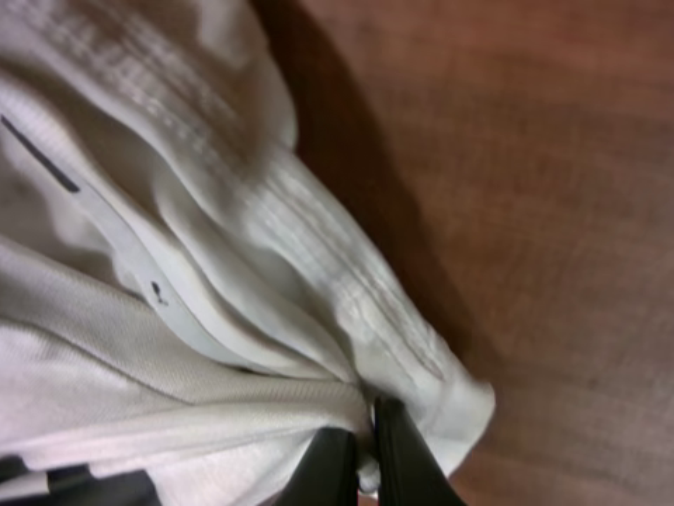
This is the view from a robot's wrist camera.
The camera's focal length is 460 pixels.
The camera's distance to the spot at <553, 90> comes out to 8 cm.
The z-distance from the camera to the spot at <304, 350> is 10 cm.
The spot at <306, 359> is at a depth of 10 cm.
